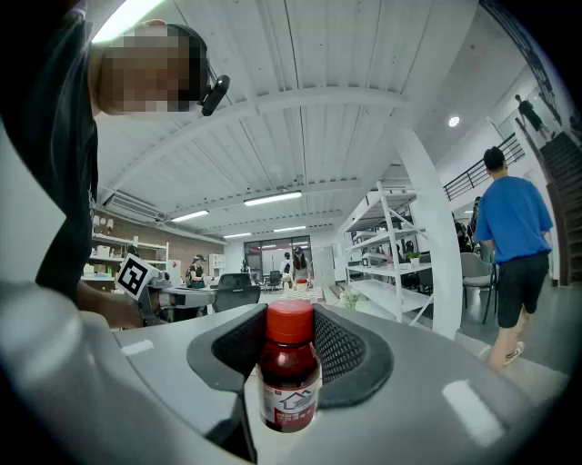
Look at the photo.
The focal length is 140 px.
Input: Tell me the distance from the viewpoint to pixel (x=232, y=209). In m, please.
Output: 3.72 meters
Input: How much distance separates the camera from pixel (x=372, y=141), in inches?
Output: 69 inches
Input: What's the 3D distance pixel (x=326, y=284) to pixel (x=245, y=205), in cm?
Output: 423 centimeters
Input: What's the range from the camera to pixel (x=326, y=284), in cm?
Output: 525 centimeters
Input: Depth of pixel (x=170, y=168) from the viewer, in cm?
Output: 178 centimeters
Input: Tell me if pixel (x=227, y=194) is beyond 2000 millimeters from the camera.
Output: yes
